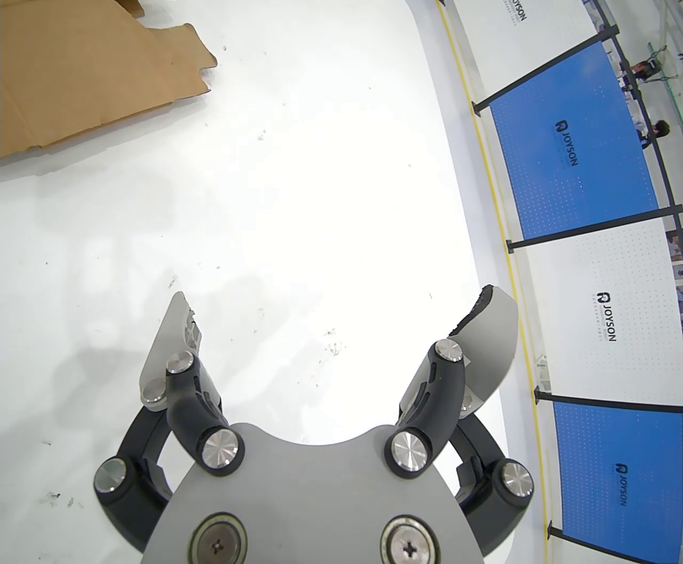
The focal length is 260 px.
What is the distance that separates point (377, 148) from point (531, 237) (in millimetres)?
2764

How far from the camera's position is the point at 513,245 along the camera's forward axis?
236.3 centimetres

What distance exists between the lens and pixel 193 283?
0.569 feet

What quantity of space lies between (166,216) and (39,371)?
0.348 ft

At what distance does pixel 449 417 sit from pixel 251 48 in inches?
12.41

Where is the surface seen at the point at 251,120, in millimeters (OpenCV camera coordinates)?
(-57, -139, 214)

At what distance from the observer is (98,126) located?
0.465ft

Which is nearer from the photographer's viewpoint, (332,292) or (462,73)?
(332,292)

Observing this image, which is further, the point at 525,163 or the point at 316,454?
the point at 525,163

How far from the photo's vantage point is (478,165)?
7.152ft

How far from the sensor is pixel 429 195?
35.5cm

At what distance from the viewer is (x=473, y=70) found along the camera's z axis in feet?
7.966

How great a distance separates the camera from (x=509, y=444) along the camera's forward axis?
6.108 ft

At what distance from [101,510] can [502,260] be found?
2.719m

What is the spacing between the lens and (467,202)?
1961mm

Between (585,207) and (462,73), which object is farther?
(462,73)

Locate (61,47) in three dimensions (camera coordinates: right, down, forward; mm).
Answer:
(-143, -135, 129)
